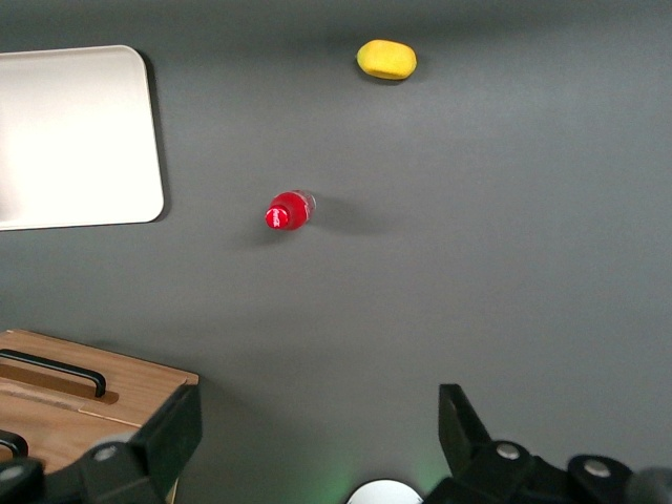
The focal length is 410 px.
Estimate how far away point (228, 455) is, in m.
0.735
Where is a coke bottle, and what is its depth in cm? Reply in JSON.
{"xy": [289, 210], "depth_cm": 48.7}
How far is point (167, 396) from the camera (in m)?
0.614
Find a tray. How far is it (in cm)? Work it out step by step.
Position in the image: (72, 135)
Edge pixels: (73, 48), (83, 226)
Span in pixels = sqrt((83 - 73)**2 + (226 - 48)**2) = 178 px
Actual span ~ 27.2 cm
Depth = focal length * actual span / span in pixels = 410 * 27.2 / 178 = 62.7 cm
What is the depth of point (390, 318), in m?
0.681
